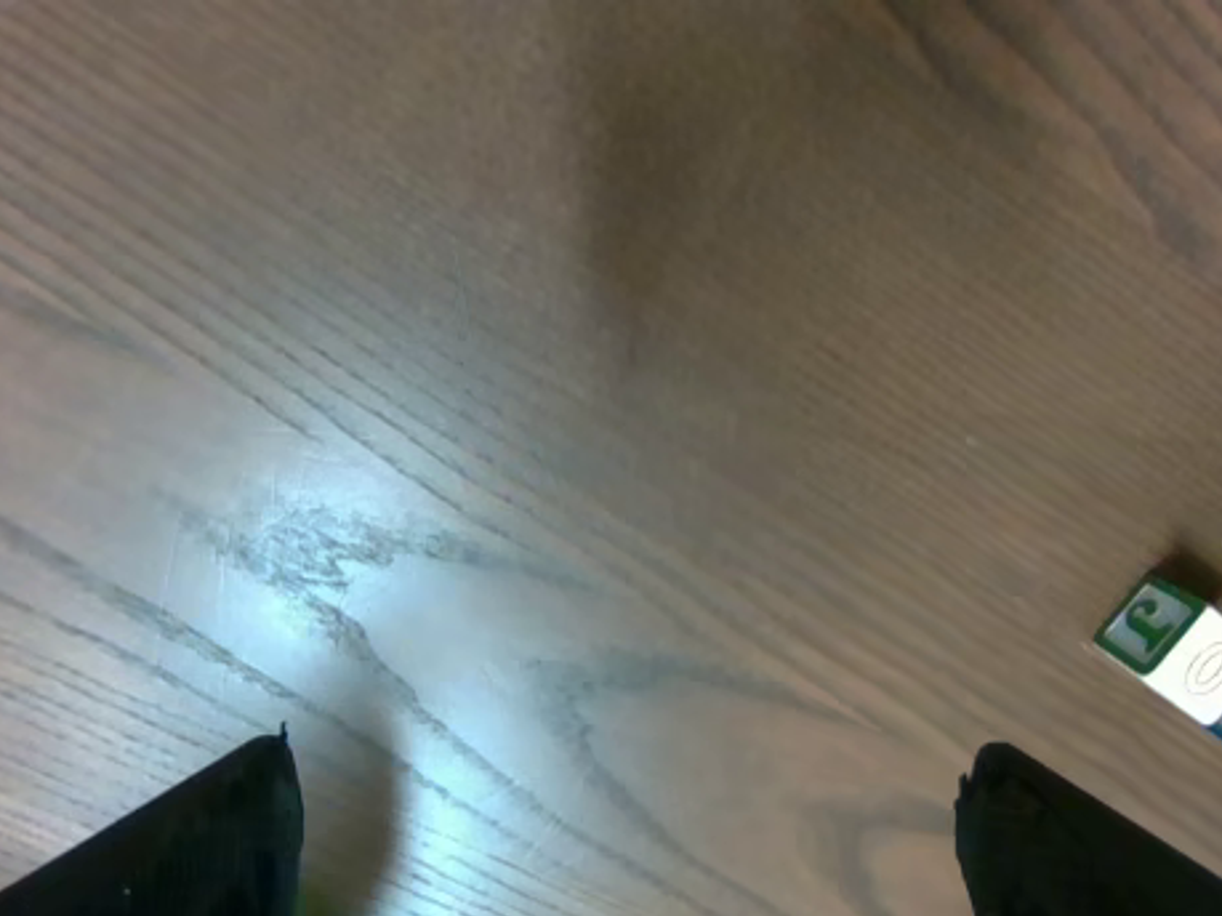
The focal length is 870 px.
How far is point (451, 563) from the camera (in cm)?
26.6
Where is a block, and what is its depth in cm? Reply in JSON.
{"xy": [1167, 635], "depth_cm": 27.1}
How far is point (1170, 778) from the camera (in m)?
0.310
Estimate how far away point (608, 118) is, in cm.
24.2
